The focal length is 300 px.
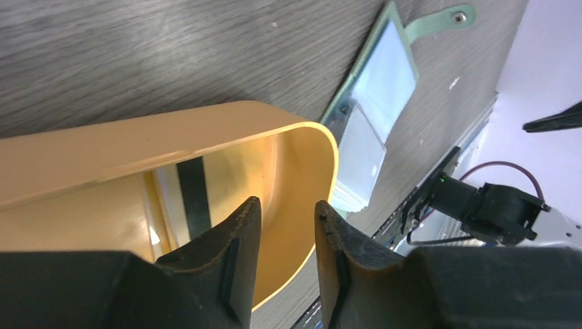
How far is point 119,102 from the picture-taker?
0.353ft

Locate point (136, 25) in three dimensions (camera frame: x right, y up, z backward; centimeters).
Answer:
(-5.3, 4.9, -10.1)

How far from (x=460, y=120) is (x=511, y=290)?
55.4 centimetres

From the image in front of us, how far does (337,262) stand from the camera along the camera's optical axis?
7.9 centimetres

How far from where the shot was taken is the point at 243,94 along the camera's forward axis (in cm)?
14.7

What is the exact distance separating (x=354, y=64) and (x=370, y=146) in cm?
6.6

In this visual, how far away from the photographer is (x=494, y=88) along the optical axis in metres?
0.607

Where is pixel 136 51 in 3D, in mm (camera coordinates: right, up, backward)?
(-55, 41, -105)

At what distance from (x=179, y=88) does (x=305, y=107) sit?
0.084 m

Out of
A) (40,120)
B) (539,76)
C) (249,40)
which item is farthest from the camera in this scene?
(539,76)

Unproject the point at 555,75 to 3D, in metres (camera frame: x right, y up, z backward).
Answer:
(0.504, 0.174, -0.559)

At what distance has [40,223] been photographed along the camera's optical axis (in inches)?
3.90

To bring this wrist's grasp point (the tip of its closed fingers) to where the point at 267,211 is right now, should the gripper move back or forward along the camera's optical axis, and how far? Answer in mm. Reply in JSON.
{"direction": "forward", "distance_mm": 28}

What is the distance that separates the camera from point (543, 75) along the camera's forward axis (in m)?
0.572

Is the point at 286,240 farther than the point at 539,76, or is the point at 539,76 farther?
the point at 539,76

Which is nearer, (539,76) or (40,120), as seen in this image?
(40,120)

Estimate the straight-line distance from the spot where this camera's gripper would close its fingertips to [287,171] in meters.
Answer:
0.023

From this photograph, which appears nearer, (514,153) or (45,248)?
(45,248)

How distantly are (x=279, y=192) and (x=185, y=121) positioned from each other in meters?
0.078

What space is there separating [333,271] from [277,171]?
90 millimetres

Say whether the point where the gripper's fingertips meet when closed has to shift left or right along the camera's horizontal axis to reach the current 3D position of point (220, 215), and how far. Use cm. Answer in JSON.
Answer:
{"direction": "left", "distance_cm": 3.4}

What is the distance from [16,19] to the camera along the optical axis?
0.264ft

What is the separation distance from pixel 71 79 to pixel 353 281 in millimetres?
104

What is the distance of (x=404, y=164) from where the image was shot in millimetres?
376

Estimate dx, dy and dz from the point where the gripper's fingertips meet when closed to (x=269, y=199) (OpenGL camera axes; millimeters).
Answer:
(-10, -2, -27)

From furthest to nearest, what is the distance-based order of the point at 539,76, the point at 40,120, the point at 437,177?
1. the point at 539,76
2. the point at 437,177
3. the point at 40,120

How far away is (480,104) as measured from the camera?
56.1cm
